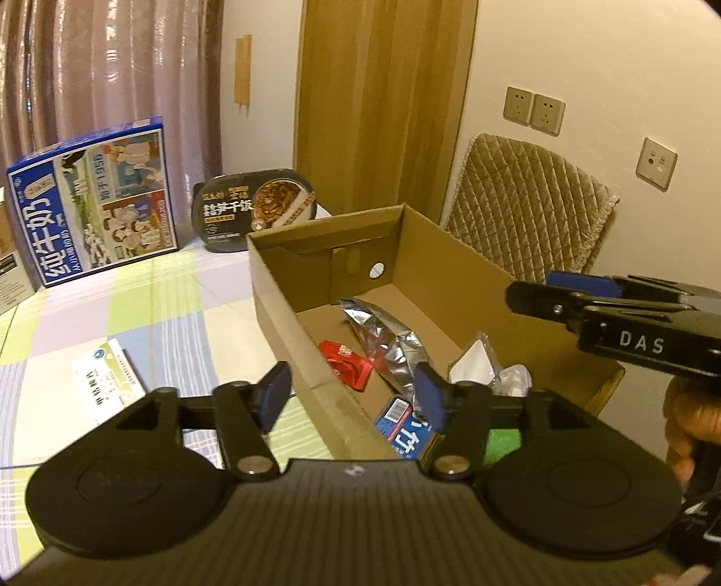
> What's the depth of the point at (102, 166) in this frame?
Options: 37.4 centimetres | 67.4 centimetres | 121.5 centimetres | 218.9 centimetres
37.4 centimetres
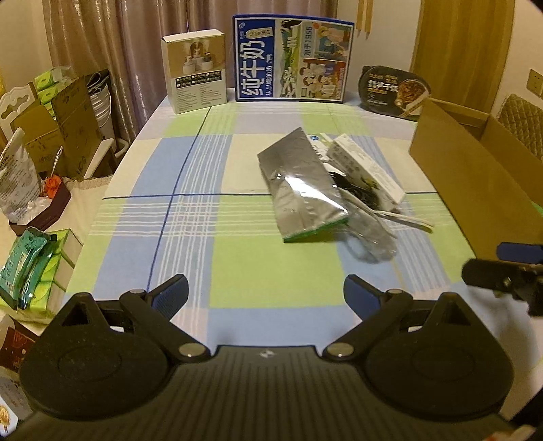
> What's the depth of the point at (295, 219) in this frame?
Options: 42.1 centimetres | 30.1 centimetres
30.1 centimetres
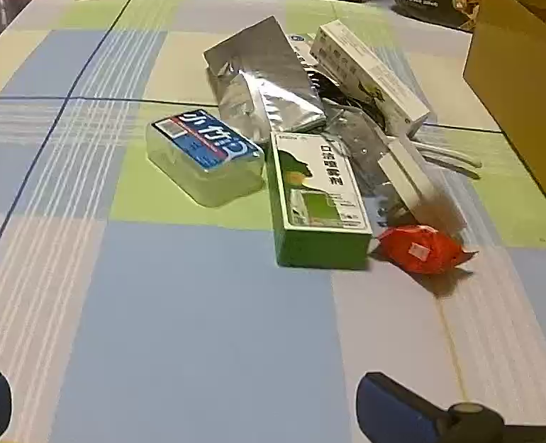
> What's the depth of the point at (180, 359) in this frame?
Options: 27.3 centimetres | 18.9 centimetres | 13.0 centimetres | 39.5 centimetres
27.3 centimetres
